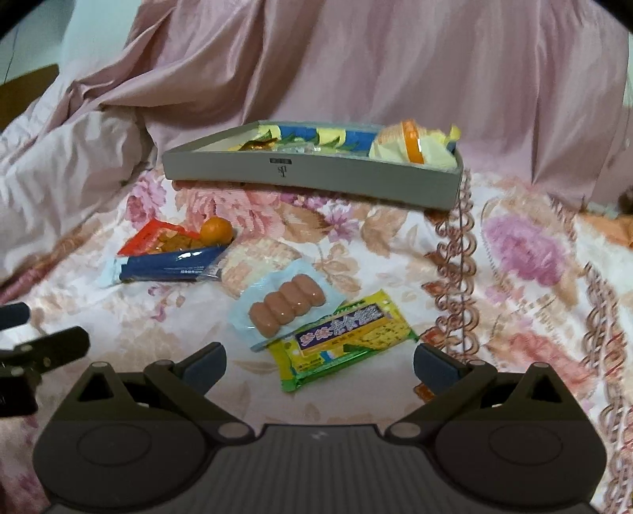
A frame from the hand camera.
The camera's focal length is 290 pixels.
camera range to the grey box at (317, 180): 11 inches.
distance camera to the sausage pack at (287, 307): 9 inches.
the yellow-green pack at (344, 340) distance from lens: 9 inches.
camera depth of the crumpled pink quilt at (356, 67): 19 inches.
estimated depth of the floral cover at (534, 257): 9 inches.
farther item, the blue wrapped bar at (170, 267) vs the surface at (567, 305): The blue wrapped bar at (170, 267).
